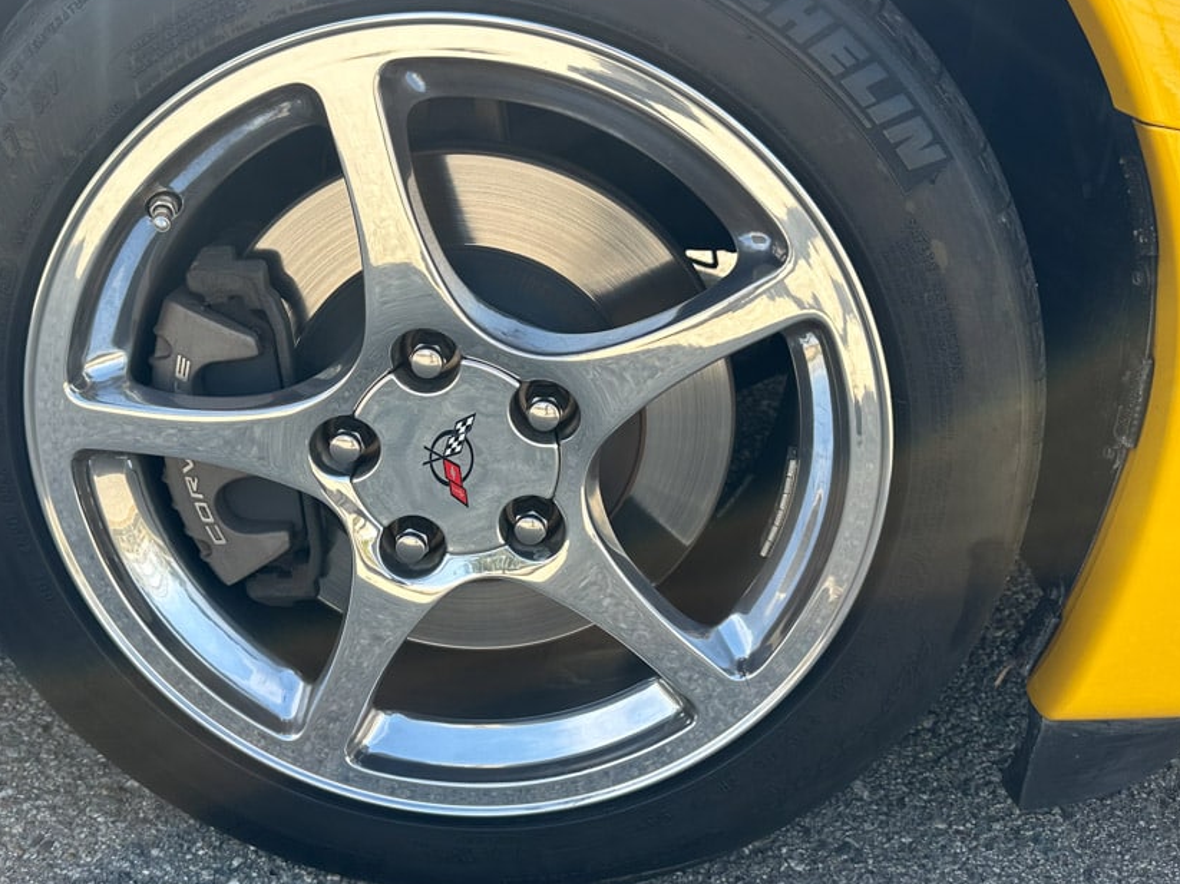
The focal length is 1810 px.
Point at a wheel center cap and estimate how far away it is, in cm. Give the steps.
Location: (453, 454)
Edges: (357, 414), (557, 487)
Apparent size = √((557 − 357)² + (487 − 414)²) = 213 px
Actual size ≈ 11.6 cm
Depth = focal length × actual size ÷ apparent size = 1810 × 11.6 ÷ 213 = 98.6 cm
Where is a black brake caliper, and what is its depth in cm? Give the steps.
Location: (235, 363)
Edges: (210, 251), (265, 602)
Apparent size = √((265 − 210)² + (602 − 251)²) = 355 px
Actual size ≈ 20.8 cm
Depth = focal length × actual size ÷ apparent size = 1810 × 20.8 ÷ 355 = 106.1 cm
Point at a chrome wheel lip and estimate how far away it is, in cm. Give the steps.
Location: (268, 685)
Edges: (26, 377), (873, 542)
Apparent size = √((873 − 26)² + (542 − 377)²) = 863 px
Actual size ≈ 47.9 cm
Depth = focal length × actual size ÷ apparent size = 1810 × 47.9 ÷ 863 = 100.5 cm
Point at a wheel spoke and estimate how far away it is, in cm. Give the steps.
Location: (680, 341)
Edges: (538, 377), (817, 278)
Apparent size = √((817 − 538)² + (377 − 278)²) = 296 px
Actual size ≈ 15.8 cm
Depth = focal length × actual size ÷ apparent size = 1810 × 15.8 ÷ 296 = 96.6 cm
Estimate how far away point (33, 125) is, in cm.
95.4
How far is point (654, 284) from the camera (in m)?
1.05
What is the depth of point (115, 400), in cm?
100.6
